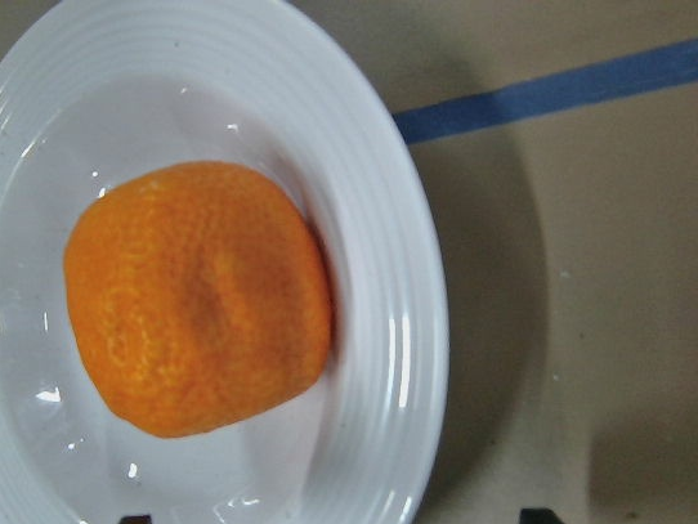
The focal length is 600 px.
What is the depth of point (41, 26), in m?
0.21
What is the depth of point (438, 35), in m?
0.17
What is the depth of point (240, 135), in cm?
18.3
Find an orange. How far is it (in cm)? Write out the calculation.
Location: (198, 296)
Endpoints: (156, 172), (239, 420)
Span in the image = √((239 − 156)² + (420 − 172)²) = 262 px
True span ≈ 6.5 cm
Depth = focal length × true span / span in the image = 600 × 6.5 / 262 = 14.9 cm
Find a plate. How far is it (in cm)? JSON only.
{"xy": [281, 509], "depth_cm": 18.4}
